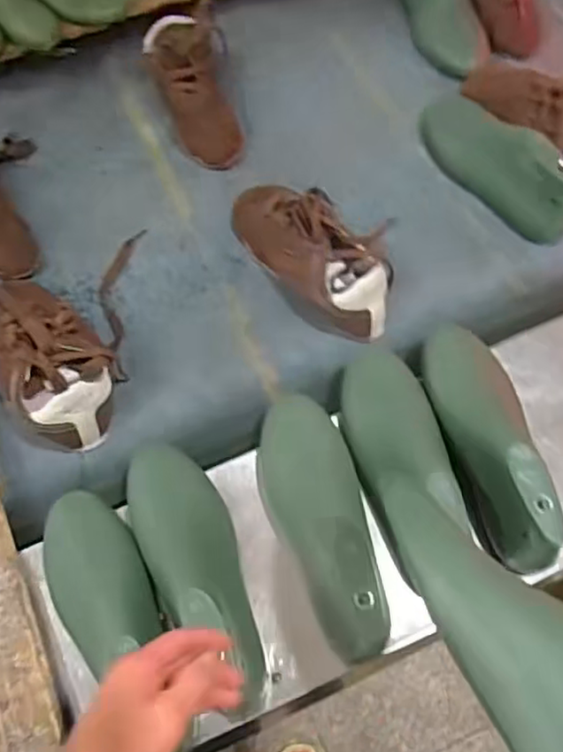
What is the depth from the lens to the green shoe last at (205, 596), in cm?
58.2
